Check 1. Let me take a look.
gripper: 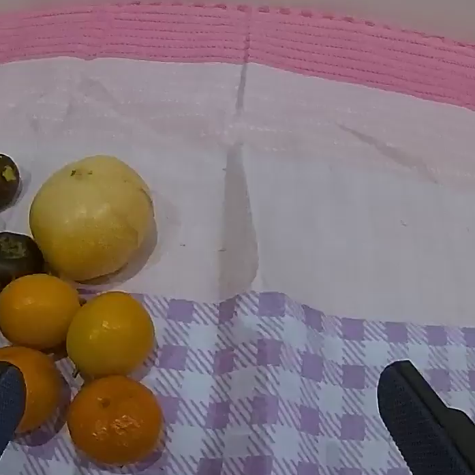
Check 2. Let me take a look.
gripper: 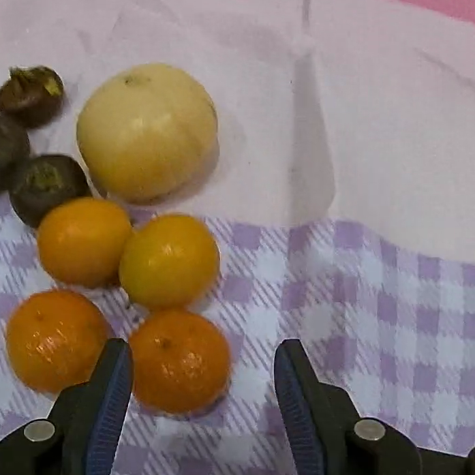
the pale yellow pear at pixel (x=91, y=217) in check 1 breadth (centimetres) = 6.1
